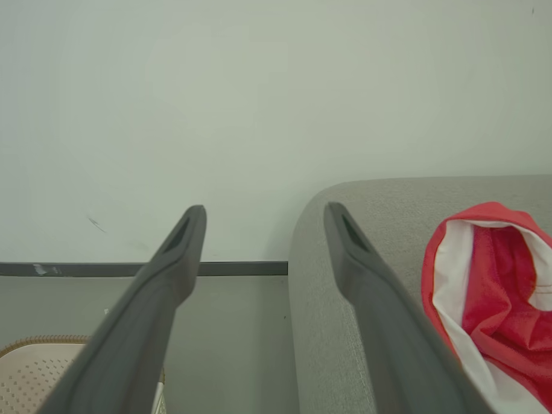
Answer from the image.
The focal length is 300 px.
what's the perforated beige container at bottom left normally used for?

holding laundry or household items

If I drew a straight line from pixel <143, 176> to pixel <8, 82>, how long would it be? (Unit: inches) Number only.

11.3

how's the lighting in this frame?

Soft and a bit dim, with no harsh shadows and a slight greenish tint on the wall.

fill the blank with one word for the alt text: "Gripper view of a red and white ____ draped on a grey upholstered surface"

cloth

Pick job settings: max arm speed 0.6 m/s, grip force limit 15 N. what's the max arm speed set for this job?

The max arm speed is 0.6 m/s.

